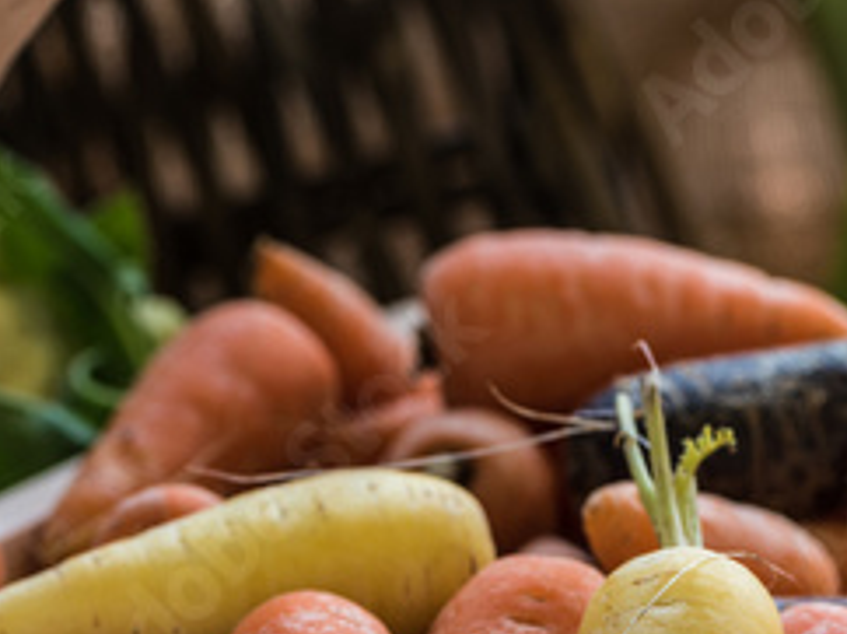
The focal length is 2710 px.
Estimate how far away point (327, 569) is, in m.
0.61
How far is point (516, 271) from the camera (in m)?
0.74
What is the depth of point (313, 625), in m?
0.57
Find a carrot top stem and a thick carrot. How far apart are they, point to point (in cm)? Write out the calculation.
Carrot top stem: at (663, 471), depth ≈ 55.7 cm
Thick carrot: at (204, 579), depth ≈ 61.1 cm
Offset in the image plane ≈ 9.9 cm
Depth offset = 61.1 − 55.7 = 5.4 cm
Total distance = √(offset in the image plane² + depth offset²) = √(9.9² + 5.4²) = 11.3 cm
